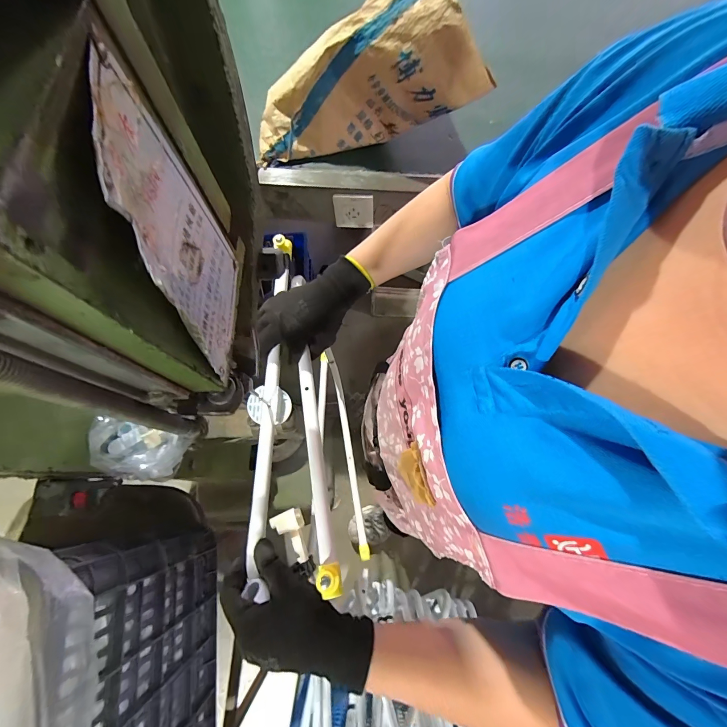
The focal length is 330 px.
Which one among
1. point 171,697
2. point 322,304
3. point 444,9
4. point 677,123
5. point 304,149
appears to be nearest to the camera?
point 677,123

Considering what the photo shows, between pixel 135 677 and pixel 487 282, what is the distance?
0.602 m

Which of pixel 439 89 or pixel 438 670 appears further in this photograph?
pixel 439 89

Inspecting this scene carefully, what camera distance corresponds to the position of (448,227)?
399 mm

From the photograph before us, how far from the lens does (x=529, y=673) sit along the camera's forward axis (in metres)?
0.274

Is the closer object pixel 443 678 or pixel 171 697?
pixel 443 678

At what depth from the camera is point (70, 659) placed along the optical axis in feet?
1.065

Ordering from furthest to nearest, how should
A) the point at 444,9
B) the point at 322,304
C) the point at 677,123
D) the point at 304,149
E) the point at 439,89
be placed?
the point at 304,149, the point at 439,89, the point at 444,9, the point at 322,304, the point at 677,123

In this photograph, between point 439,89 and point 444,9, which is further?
point 439,89

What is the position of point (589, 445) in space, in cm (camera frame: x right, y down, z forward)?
(10.9, 4.0, 16.1)

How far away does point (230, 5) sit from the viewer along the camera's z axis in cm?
97.2

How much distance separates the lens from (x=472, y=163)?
0.345 m

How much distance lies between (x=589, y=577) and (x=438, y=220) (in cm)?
36.2

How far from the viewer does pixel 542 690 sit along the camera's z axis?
26.5 cm

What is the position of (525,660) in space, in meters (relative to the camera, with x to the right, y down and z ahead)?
(0.137, 0.250, 0.282)

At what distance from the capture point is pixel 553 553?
0.176 metres

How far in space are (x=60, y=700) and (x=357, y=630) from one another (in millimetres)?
284

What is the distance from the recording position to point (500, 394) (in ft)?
0.643

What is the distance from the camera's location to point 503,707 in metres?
0.263

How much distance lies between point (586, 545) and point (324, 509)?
23.9 centimetres

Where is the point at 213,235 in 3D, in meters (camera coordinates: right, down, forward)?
(-0.072, -0.061, 0.160)

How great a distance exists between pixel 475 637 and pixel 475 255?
1.060 feet

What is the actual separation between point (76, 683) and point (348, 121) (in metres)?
0.951
